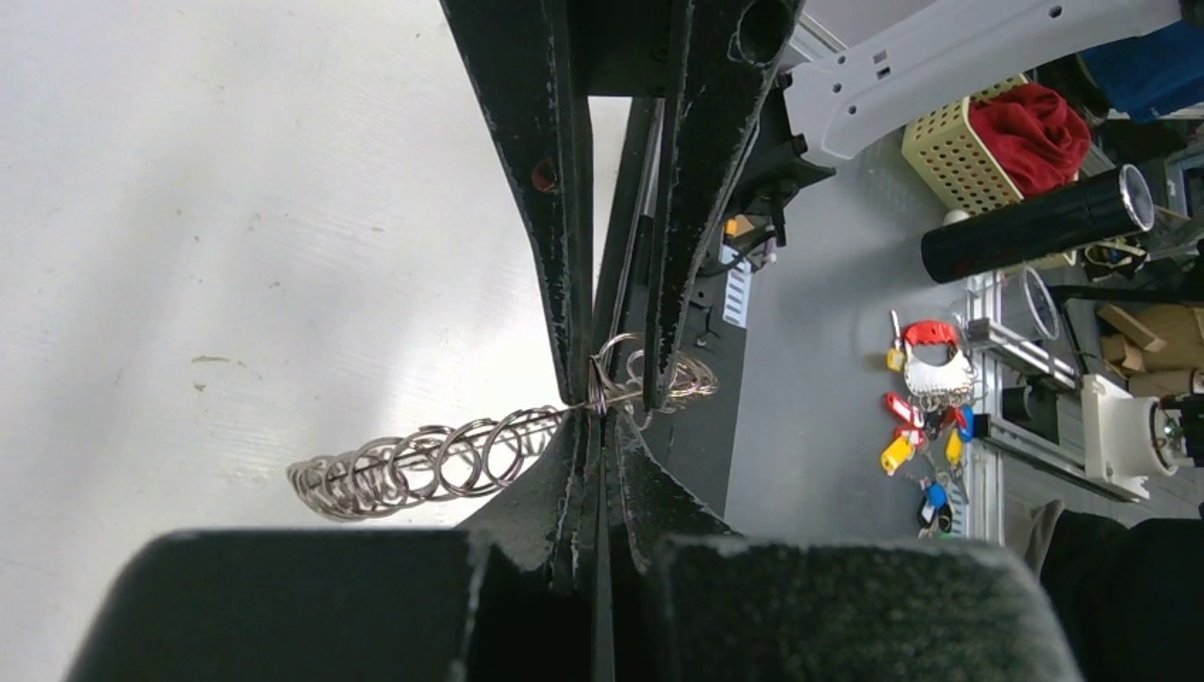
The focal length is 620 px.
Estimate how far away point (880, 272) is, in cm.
70.4
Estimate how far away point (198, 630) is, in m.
0.031
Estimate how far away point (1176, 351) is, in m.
3.043
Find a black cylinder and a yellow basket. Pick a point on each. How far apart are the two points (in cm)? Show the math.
Black cylinder: at (1037, 229), depth ~ 65.8 cm
Yellow basket: at (971, 149), depth ~ 72.9 cm
Offset in the image plane ~ 11.2 cm
Depth offset = 72.9 - 65.8 = 7.1 cm
Distance = sqrt(offset in the image plane**2 + depth offset**2) = sqrt(11.2**2 + 7.1**2) = 13.3 cm
